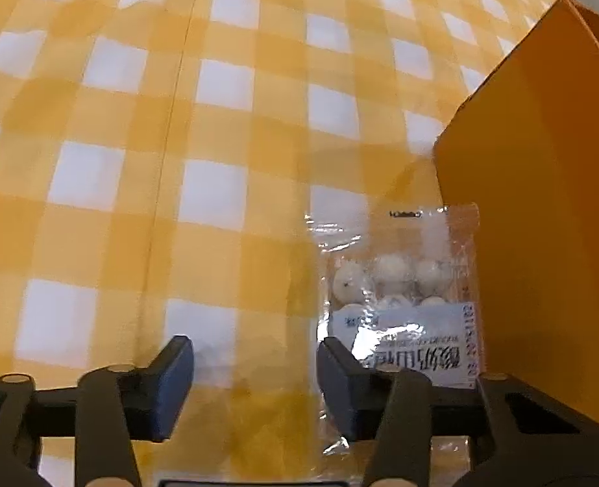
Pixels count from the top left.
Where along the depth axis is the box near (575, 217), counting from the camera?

15.4 centimetres

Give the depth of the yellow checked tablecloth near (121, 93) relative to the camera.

19.9 centimetres

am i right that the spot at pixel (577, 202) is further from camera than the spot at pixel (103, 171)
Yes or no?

No

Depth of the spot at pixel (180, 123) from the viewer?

20.2 centimetres

